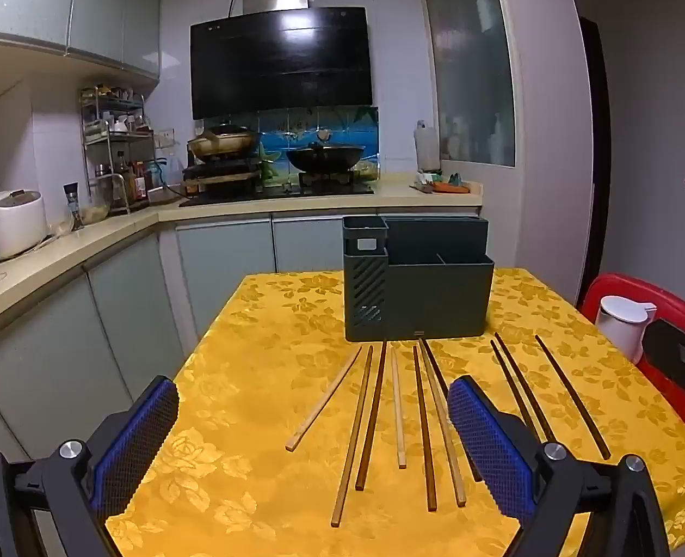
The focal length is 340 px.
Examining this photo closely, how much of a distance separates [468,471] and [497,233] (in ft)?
3.066

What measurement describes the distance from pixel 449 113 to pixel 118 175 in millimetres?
1451

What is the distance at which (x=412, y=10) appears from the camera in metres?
1.305

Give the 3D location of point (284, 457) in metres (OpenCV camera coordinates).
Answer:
(-0.051, 0.164, 0.274)

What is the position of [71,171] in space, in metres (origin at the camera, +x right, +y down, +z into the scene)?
(-1.069, -0.443, 0.964)

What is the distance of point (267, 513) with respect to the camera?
214 millimetres

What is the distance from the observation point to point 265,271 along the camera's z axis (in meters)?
1.179

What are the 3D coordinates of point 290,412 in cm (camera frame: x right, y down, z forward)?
(-5.4, 14.2, 33.3)

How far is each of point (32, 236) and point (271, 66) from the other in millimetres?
1198

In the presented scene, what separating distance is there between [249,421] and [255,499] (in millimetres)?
101

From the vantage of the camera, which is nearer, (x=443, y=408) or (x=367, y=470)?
(x=367, y=470)

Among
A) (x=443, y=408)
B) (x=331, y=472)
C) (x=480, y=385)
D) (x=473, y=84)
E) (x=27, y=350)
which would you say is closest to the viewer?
(x=331, y=472)

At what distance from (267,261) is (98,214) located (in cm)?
73.0

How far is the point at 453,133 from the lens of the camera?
134.7cm

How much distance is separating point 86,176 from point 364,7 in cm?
155.1

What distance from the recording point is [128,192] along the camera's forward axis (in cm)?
117.4

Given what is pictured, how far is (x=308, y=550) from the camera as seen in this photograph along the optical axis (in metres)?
0.185

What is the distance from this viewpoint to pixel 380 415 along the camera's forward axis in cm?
32.8

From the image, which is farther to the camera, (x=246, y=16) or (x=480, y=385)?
(x=246, y=16)

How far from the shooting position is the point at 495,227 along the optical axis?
1036 millimetres

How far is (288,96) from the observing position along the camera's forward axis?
4.402 feet

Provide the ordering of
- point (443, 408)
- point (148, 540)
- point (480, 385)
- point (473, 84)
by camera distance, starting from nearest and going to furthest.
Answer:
point (148, 540) < point (443, 408) < point (480, 385) < point (473, 84)

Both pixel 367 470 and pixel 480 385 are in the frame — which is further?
pixel 480 385
